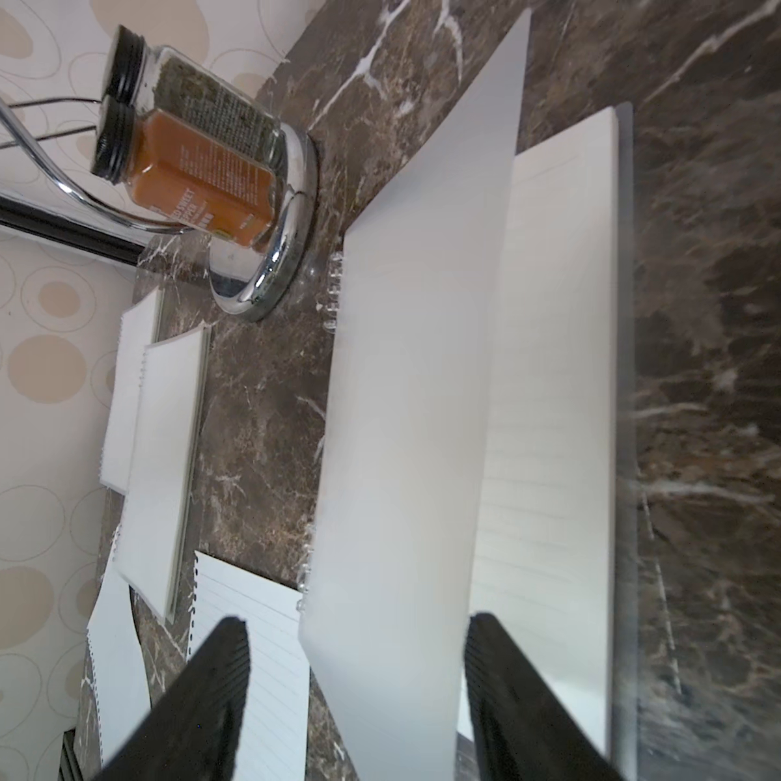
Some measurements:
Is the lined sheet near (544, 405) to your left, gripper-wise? no
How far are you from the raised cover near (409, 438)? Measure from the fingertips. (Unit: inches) 4.4 in
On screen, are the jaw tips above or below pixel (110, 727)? above
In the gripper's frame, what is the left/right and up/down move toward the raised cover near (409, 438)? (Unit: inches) 0.9 in to the right, 0.8 in down
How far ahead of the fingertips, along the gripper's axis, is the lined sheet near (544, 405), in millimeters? 76 mm
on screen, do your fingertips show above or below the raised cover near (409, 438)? below
